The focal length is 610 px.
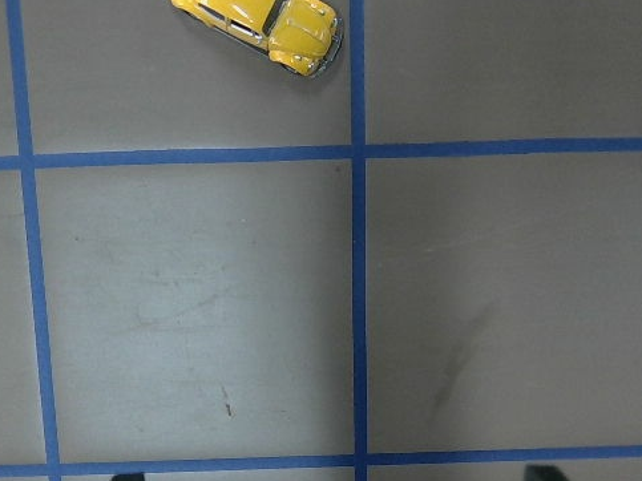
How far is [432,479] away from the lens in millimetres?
490

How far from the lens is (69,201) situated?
445 mm

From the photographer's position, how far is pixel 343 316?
46.9cm

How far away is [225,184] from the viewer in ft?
1.480

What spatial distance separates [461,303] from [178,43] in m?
0.283

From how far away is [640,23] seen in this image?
0.455 metres

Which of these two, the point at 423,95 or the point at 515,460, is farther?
the point at 515,460

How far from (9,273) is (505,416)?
39.6 centimetres

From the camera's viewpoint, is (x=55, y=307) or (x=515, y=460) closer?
(x=55, y=307)

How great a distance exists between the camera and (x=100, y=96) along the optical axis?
1.436 ft

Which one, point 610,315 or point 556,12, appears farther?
point 610,315

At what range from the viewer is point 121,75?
437 millimetres

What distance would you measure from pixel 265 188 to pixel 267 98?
2.52 inches

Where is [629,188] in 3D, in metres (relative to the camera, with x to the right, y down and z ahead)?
(0.227, -0.039, 0.470)

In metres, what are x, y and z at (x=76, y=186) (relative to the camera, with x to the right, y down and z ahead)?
(-0.180, -0.040, 0.444)

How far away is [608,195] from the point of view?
1.541 ft

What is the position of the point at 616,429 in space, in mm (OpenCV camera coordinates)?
(232, 149, 493)

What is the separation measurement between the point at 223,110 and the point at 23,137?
0.147 meters

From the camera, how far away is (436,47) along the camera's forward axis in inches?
17.68

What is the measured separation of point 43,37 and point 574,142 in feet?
1.279

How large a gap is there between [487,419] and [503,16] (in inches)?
11.85
